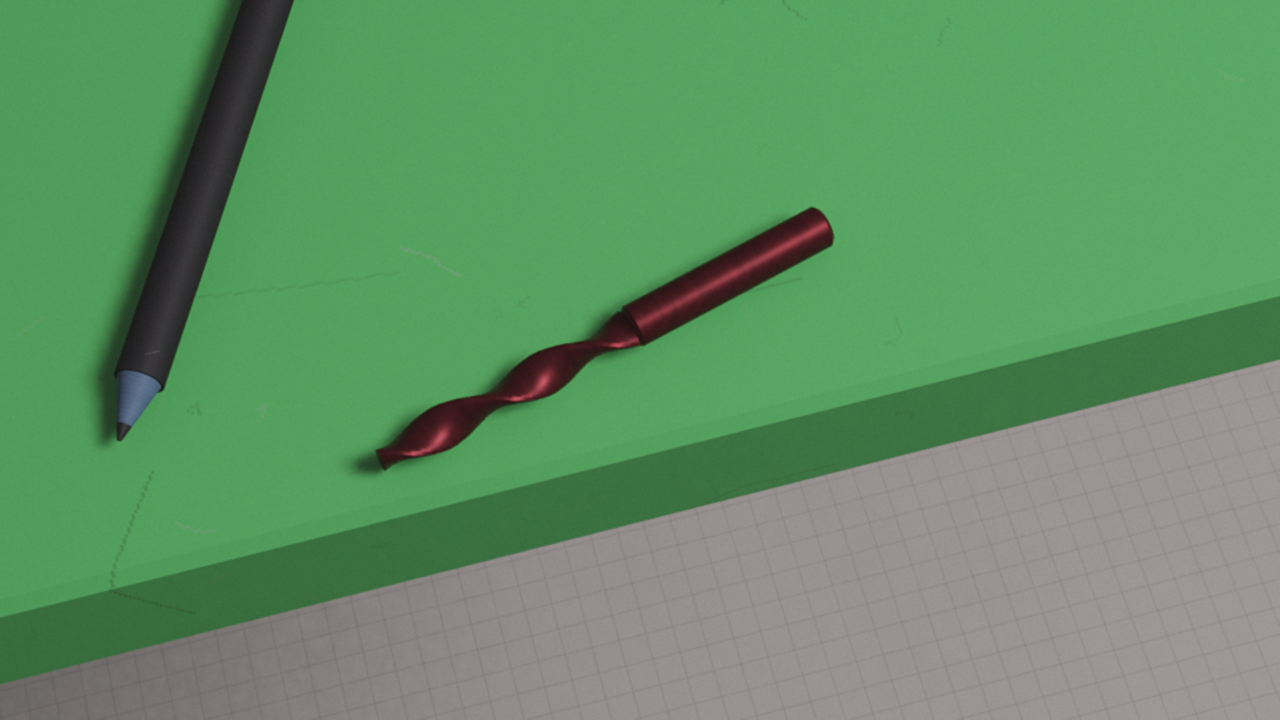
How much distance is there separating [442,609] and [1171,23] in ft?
2.75

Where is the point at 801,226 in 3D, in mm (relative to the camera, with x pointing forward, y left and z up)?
(396, -25, 21)

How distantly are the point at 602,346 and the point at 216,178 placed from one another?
67 millimetres

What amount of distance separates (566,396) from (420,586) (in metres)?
0.84

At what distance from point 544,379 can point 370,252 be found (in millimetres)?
37

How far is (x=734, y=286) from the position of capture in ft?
1.29

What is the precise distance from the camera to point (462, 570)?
1.23 m

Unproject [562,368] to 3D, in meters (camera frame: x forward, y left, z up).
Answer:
(0.389, 0.012, -0.001)

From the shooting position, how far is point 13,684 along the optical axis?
3.956ft

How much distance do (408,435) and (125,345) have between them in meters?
0.05

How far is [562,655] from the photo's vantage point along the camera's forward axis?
1206 millimetres

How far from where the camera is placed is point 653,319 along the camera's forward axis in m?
0.39

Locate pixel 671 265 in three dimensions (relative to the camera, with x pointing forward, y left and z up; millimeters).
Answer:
(401, -5, 15)

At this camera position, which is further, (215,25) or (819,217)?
(215,25)

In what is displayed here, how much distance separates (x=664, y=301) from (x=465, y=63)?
0.189ft

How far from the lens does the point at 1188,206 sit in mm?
404

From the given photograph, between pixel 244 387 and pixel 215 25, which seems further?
pixel 215 25

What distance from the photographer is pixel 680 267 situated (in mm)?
401

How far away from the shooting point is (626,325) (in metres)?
0.39

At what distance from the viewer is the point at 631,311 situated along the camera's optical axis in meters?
0.39
